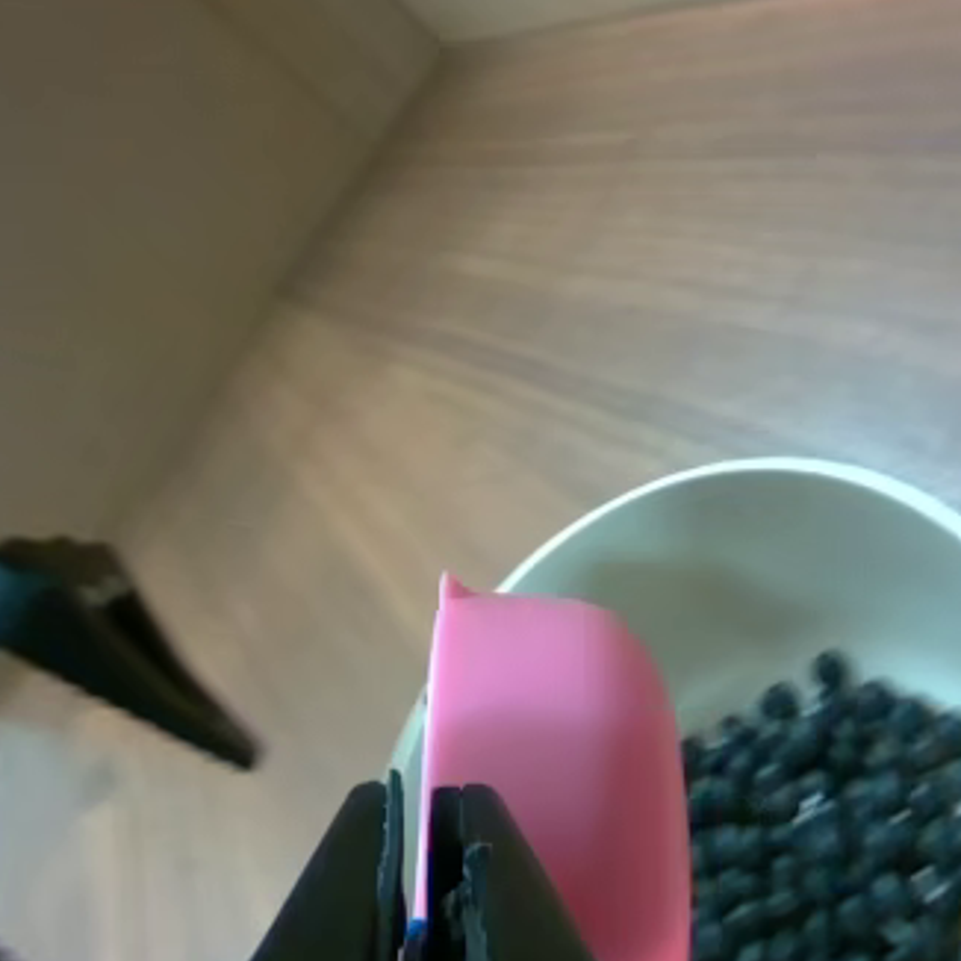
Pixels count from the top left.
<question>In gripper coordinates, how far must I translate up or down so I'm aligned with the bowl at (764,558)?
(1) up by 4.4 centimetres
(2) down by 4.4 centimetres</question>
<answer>2</answer>
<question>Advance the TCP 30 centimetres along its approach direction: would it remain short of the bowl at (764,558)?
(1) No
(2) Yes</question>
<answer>1</answer>
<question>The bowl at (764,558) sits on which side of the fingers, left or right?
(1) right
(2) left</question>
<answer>1</answer>
